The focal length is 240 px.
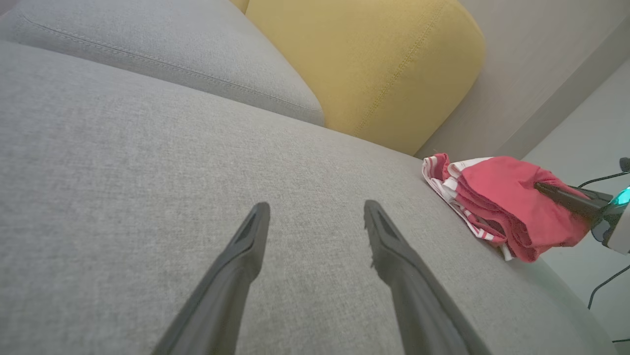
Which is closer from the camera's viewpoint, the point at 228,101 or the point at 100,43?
the point at 228,101

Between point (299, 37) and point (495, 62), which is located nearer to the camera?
point (495, 62)

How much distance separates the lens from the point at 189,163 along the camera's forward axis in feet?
0.499

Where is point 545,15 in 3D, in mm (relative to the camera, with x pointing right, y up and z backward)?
(563, 421, -545)

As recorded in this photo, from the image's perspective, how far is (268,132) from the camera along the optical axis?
245 mm

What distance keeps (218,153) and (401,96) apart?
1.644 feet

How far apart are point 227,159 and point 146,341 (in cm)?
12.0

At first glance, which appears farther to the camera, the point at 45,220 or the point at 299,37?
the point at 299,37

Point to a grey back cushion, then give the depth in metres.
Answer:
(163,54), 0.361 metres

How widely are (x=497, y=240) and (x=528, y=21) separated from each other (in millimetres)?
647

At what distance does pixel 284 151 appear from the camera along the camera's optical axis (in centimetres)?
22.4

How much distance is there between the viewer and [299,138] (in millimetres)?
266

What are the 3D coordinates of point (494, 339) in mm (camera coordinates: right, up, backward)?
(136, -114, -174)

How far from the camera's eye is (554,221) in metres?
0.281

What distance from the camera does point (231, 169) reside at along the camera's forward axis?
167mm

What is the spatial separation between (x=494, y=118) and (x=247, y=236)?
766 millimetres

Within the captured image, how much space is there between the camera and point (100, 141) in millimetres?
132

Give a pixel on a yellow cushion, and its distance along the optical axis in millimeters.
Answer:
(363, 63), 566 millimeters

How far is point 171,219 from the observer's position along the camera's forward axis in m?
0.118
